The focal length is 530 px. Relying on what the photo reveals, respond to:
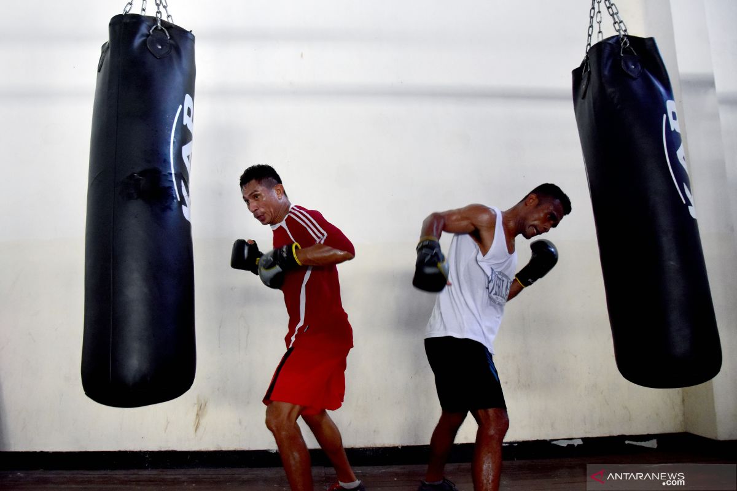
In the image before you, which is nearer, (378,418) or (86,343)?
(86,343)

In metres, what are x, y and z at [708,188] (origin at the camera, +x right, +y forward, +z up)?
(1.79, 2.82, 0.30)

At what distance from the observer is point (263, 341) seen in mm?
2701

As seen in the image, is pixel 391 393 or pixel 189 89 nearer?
pixel 189 89

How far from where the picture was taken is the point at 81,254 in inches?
107

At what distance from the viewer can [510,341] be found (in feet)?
9.18

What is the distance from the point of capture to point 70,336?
266cm

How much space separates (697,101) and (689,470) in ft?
6.13

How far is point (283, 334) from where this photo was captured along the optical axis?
2.70 meters

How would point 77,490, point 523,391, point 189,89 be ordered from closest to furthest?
point 189,89
point 77,490
point 523,391

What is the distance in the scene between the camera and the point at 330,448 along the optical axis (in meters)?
2.04

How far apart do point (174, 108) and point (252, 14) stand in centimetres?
156

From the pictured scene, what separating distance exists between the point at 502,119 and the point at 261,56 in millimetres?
1362

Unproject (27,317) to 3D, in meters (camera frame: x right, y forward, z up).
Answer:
(-1.70, 2.67, -0.36)

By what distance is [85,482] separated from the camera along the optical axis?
94.5 inches

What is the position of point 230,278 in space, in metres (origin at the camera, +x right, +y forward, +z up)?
(-0.71, 2.75, -0.17)

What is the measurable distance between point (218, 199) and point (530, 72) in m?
1.87

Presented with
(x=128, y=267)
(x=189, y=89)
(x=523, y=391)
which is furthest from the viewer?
(x=523, y=391)

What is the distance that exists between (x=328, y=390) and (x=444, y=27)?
6.97 ft

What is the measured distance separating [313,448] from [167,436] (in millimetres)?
715

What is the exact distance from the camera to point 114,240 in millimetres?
1458

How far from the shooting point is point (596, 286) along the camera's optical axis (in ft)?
9.50
